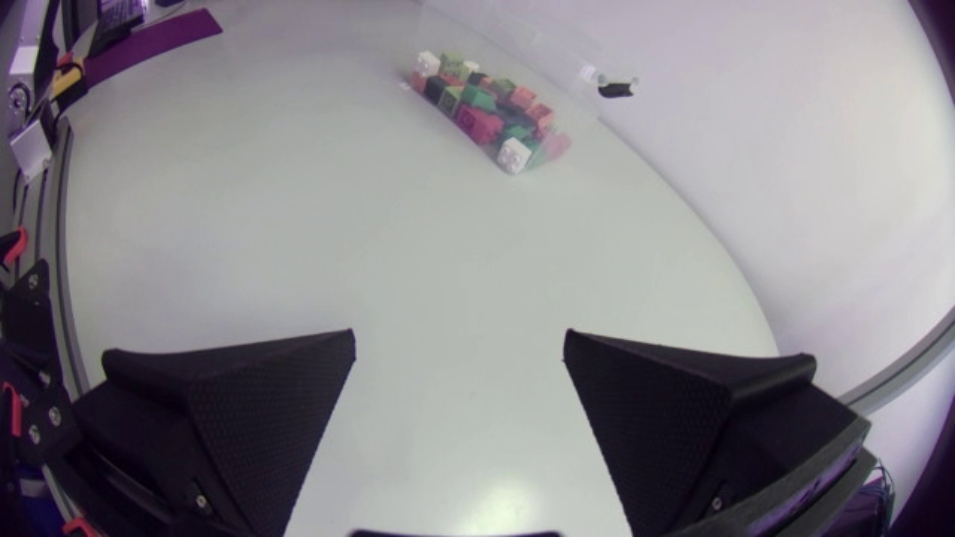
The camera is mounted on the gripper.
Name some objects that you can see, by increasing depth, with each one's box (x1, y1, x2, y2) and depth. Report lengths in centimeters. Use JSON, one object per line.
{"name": "clear plastic container", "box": [409, 0, 603, 175], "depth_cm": 33.2}
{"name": "red cube", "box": [527, 103, 554, 130], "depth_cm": 33.8}
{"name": "red cube", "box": [509, 87, 537, 110], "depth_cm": 34.1}
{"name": "green cube", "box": [491, 78, 516, 98], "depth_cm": 35.4}
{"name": "green cube", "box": [439, 52, 464, 79], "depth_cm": 38.6}
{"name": "green cube", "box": [461, 84, 495, 112], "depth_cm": 38.9}
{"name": "white cube", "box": [497, 137, 533, 175], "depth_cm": 39.6}
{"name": "red cube", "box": [470, 110, 504, 145], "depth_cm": 40.4}
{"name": "white cube", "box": [415, 51, 440, 79], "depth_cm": 41.8}
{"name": "red cube", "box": [455, 103, 482, 136], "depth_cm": 41.9}
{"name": "green cube", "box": [437, 87, 463, 116], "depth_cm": 42.3}

